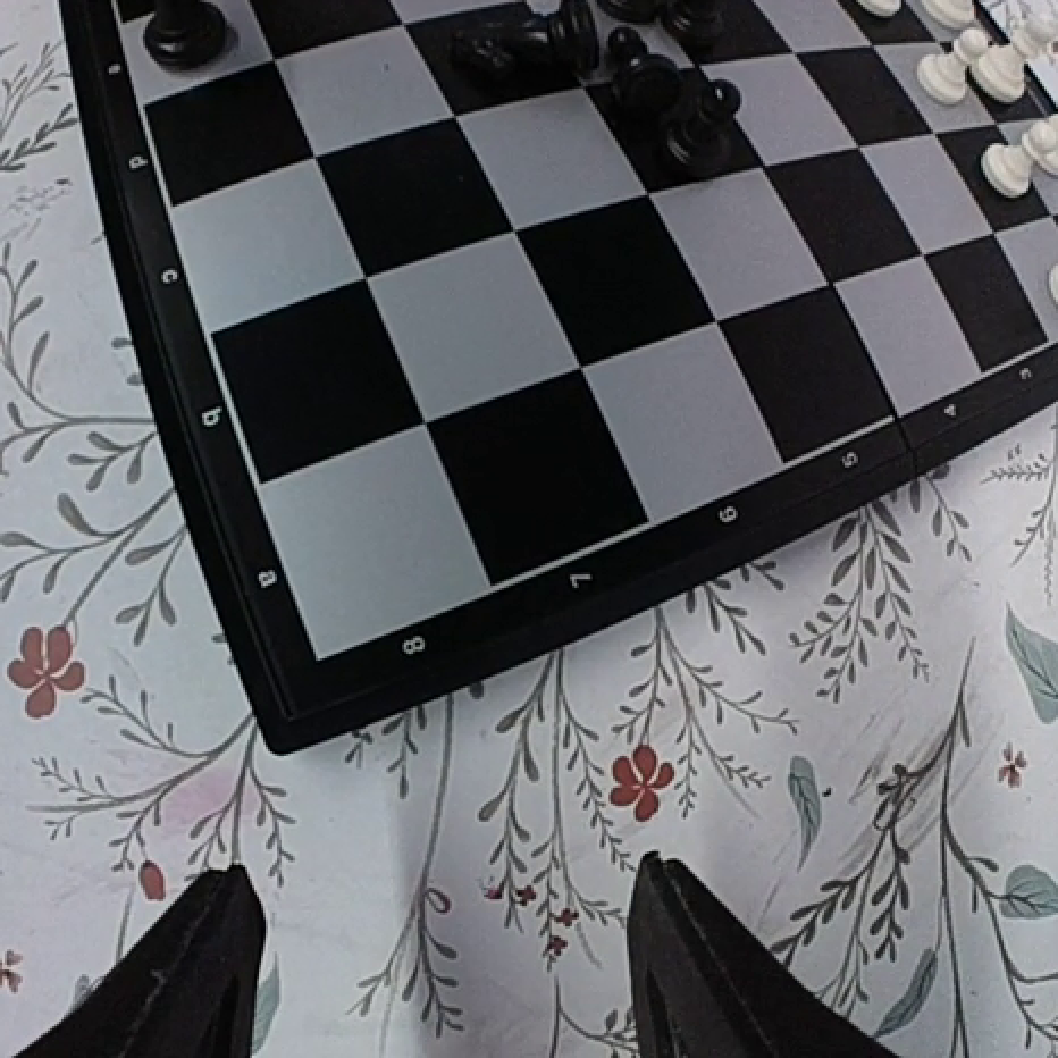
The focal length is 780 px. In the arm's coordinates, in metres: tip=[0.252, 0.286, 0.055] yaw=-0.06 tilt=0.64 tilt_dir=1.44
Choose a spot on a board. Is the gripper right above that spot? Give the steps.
Board: pixel (496, 382)
Going straight down, the gripper lands at: (425, 829)
Error right in the picture ≈ 0.014 m
Error up in the picture ≈ 0.084 m
Picture right, in the arm's axes = (cos(yaw), sin(yaw)) = (cos(-0.06), sin(-0.06)) = (0.998, -0.060)
Picture up, in the arm's axes = (-sin(yaw), cos(yaw)) = (0.060, 0.998)
Move = error right × picture right + error up × picture up = 0.014 × (0.998, -0.060) + 0.084 × (0.060, 0.998) = (0.019, 0.083) m
Target = tip + move = (0.252, 0.286) + (0.019, 0.083) = (0.271, 0.369) m
Distance to move = √(0.019² + 0.083²) = 0.085 m
Lined up (within 0.02 m)? 0.085 ≥ 0.02, so no
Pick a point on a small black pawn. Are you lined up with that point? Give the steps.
Small black pawn: pixel (645, 80)
Going straight down, the gripper lands at: (425, 829)
Error right in the picture ≈ 0.049 m
Error up in the picture ≈ 0.151 m
Picture right, in the arm's axes = (cos(yaw), sin(yaw)) = (cos(-0.06), sin(-0.06)) = (0.998, -0.060)
Picture up, in the arm's axes = (-sin(yaw), cos(yaw)) = (0.060, 0.998)
Move = error right × picture right + error up × picture up = 0.049 × (0.998, -0.060) + 0.151 × (0.060, 0.998) = (0.058, 0.148) m
Target = tip + move = (0.252, 0.286) + (0.058, 0.148) = (0.310, 0.434) m
Distance to move = √(0.058² + 0.148²) = 0.159 m
Lined up (within 0.02 m)? 0.159 ≥ 0.02, so no
